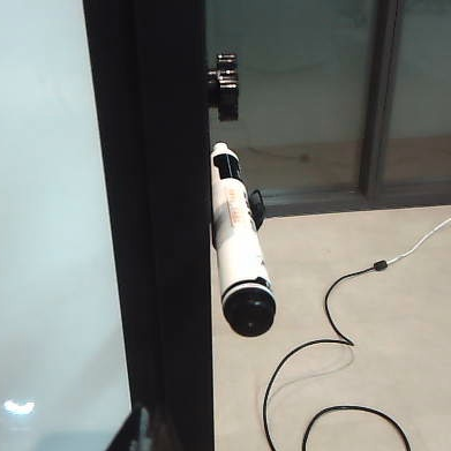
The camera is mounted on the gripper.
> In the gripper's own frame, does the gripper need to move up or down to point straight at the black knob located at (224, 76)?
Up.
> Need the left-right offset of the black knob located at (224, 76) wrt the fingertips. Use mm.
Right: 15mm.
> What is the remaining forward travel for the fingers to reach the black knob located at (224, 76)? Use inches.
About 4.1in.
